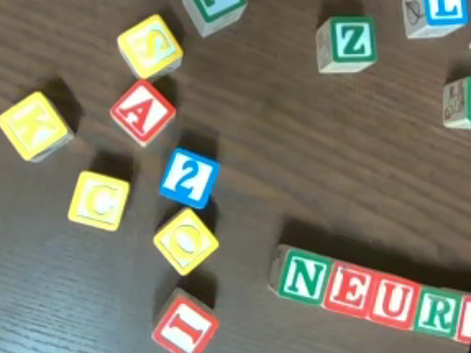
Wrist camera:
Horizontal centring requires the yellow block seen at (99, 201) to move toward the right.
Considering only the image's vertical axis, the way the blue-lettered cube seen at (434, 4) lies from the yellow cube seen at (186, 243) is up.
If the yellow cube seen at (186, 243) were picked up and set down at the yellow block seen at (99, 201), it would have traveled across the image to the left.
The blue-lettered cube seen at (434, 4) is the target; the vertical direction the yellow block seen at (99, 201) needs to travel in the image is up.
In this picture, the yellow cube seen at (186, 243) is positioned, with respect to the blue-lettered cube seen at (434, 4), to the left.
